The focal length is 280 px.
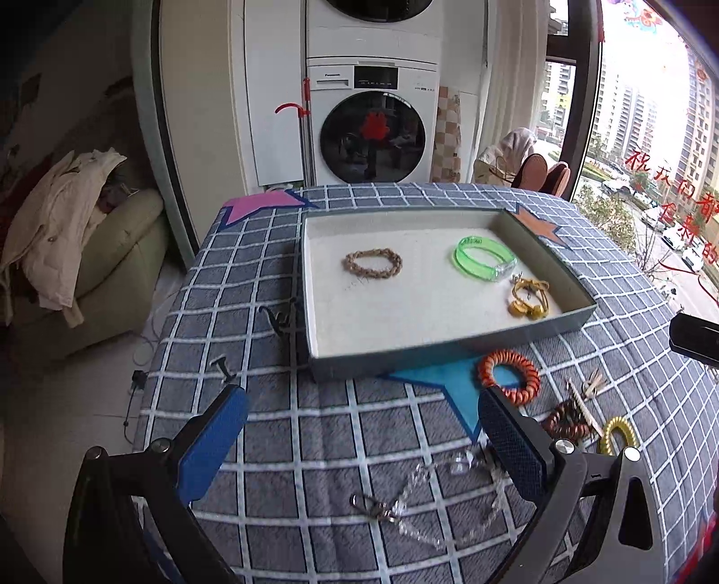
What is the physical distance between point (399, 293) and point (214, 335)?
0.183 m

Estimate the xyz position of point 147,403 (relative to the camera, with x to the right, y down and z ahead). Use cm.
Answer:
(-18.5, 8.3, 17.4)

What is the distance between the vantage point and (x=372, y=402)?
0.626ft

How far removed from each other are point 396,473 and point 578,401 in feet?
0.501

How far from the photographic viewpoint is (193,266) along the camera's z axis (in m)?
0.306

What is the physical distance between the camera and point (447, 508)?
0.135m

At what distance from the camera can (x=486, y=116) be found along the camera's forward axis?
0.978 meters

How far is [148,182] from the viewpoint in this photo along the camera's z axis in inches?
30.93

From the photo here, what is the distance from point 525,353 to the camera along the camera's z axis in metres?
0.219

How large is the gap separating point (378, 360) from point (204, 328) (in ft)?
0.571

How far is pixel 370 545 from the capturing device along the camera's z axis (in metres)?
0.119

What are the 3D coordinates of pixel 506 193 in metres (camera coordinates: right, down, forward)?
(0.299, -0.236, 0.486)

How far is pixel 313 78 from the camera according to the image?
0.851m

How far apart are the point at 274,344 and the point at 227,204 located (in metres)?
0.348

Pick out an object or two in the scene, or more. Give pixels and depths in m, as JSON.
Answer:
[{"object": "washing machine", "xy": [373, 121], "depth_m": 1.036}]

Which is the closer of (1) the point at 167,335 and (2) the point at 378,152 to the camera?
(1) the point at 167,335

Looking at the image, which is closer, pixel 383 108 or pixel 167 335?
pixel 167 335

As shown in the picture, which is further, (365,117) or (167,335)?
(365,117)
